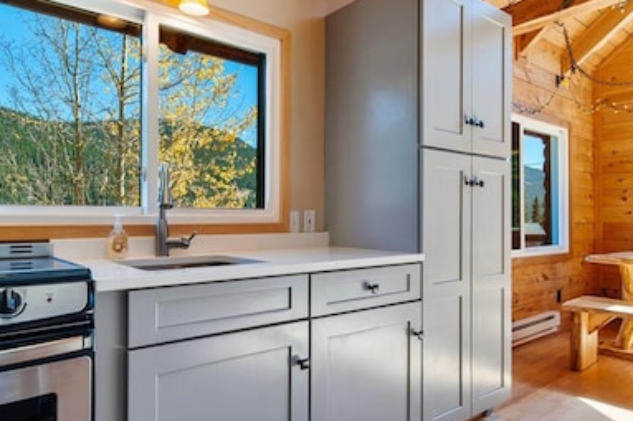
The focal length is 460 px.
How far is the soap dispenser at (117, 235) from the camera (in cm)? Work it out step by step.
Edge pixels: (118, 215), (117, 259)
Real size ≈ 17.2 cm
Size in pixels = √((118 − 117)² + (259 − 215)²) = 44 px
Distance = focal length × real size ÷ size in pixels = 460 × 17.2 ÷ 44 = 179.8 cm
